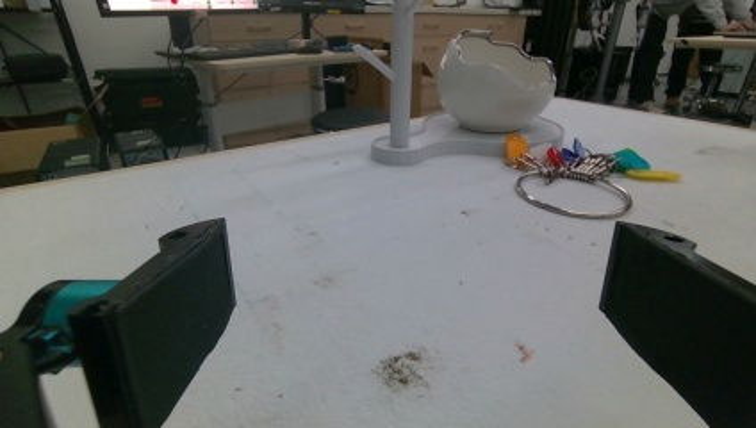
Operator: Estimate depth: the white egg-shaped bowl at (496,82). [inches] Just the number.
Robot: 15.6
